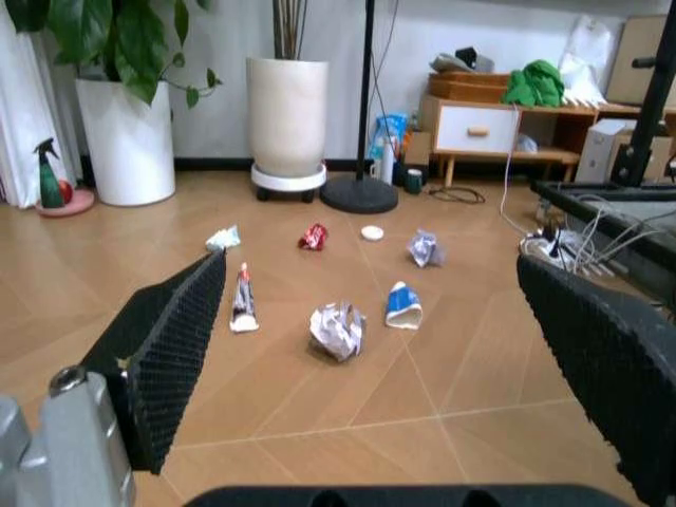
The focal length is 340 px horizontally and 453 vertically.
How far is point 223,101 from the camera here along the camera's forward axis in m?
1.99

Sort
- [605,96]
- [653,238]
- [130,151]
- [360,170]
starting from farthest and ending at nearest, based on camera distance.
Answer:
[605,96]
[360,170]
[130,151]
[653,238]

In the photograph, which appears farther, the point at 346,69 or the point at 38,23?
the point at 346,69

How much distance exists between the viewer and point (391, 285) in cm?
117.0

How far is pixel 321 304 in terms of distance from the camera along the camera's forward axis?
105.8 centimetres

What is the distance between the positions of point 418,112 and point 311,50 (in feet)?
2.36

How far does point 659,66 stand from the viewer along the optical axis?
1495mm

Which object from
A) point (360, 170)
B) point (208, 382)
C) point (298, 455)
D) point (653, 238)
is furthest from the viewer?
point (360, 170)

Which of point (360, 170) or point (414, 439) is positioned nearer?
point (414, 439)

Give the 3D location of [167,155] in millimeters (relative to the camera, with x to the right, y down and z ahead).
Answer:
(-814, -363, 1651)

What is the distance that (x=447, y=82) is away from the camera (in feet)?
6.22

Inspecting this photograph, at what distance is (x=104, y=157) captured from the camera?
149.6 cm

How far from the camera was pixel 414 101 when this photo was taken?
218.5 centimetres

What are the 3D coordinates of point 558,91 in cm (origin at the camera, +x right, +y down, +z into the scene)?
(133.9, -73.3, 201.1)

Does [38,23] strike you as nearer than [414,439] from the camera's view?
No

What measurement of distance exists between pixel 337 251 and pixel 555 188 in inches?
45.00

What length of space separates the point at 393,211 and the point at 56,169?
5.073 feet

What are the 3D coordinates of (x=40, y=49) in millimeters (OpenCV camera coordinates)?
(-1241, -652, 1424)

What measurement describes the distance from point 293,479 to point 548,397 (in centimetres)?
63.3

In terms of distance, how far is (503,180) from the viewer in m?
2.28

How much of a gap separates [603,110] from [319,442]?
239.5 centimetres

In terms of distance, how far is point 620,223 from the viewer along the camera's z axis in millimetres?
1294

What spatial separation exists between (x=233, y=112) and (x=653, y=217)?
215.5cm
